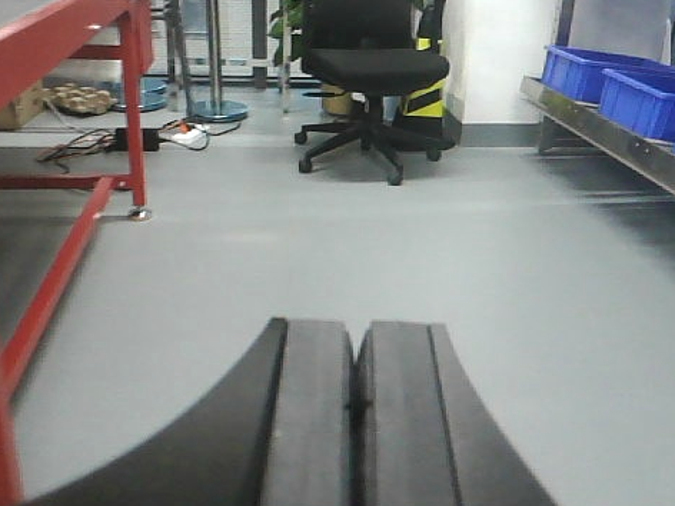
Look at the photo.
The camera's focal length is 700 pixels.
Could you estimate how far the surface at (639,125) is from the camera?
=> 2244mm
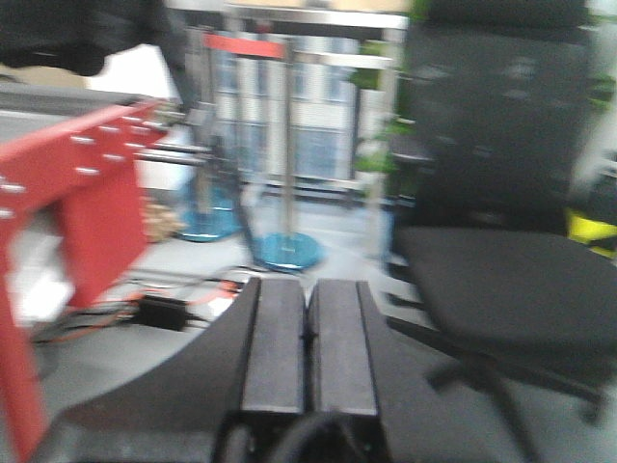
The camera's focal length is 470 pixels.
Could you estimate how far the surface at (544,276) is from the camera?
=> 1039mm
